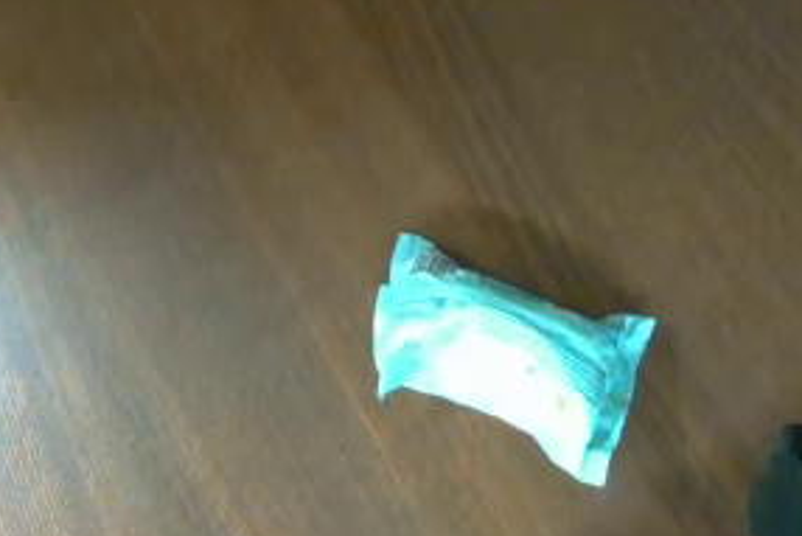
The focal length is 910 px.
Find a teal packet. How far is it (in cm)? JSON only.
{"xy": [486, 349], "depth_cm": 39.0}
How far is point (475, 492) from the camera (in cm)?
40.6
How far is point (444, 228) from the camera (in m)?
0.45
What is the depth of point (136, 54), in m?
0.50
